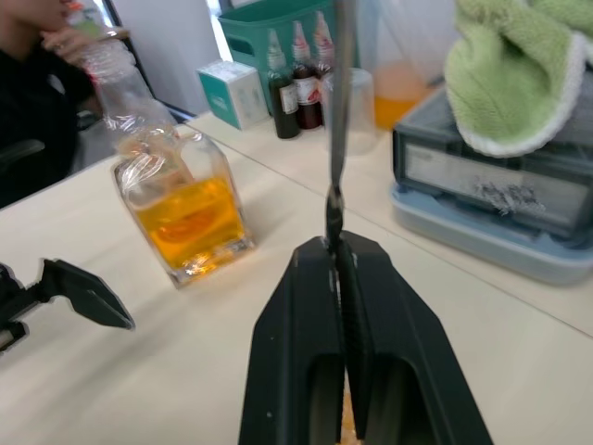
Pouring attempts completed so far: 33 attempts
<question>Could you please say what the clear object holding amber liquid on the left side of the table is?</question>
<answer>It is a clear bottle partly filled with amber liquid.</answer>
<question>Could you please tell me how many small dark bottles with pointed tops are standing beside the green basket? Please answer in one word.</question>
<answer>Three</answer>
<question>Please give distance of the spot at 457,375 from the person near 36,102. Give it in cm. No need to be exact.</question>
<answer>112 centimetres</answer>
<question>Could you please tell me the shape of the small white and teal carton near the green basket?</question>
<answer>It is shaped like a rectangular box.</answer>
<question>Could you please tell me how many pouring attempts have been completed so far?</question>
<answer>So far, 33 pouring attempts have been completed.</answer>
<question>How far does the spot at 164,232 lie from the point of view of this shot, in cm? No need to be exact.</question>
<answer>31 centimetres</answer>
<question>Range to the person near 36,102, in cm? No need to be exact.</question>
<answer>90 centimetres</answer>
